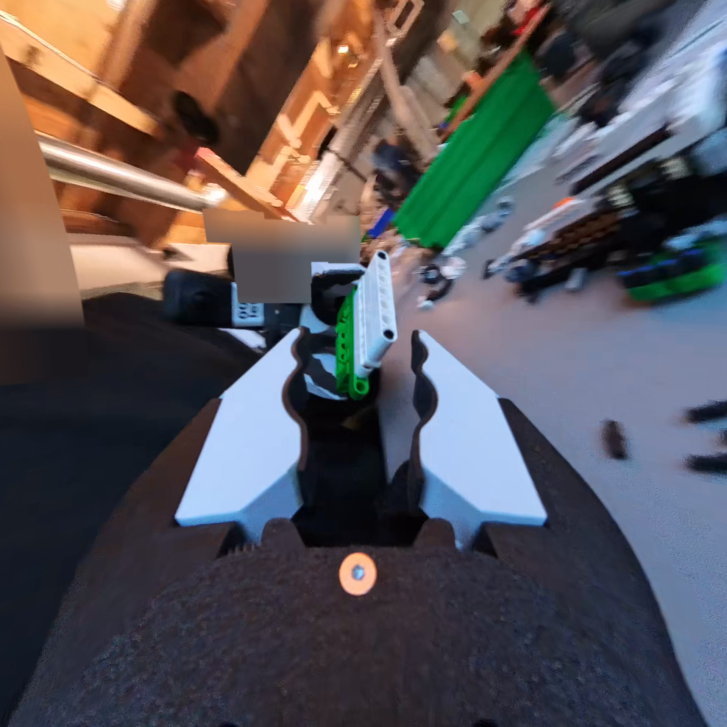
The surface at (290, 616) or the surface at (9, 16): which one is nearer the camera? Reply in plain English.
Answer: The surface at (290, 616), it seems.
Where along the depth axis is the surface at (593, 11), counting from the camera? Reply in plain English.
Answer: Depth: 0.39m.
Do you think the surface at (440, 78) or the surface at (185, 65) is closer to the camera? Reply in plain English.
Answer: The surface at (185, 65) is closer to the camera.
What's the camera depth reading for the surface at (294, 49)? Reply in plain English.
Answer: About 3.43m.
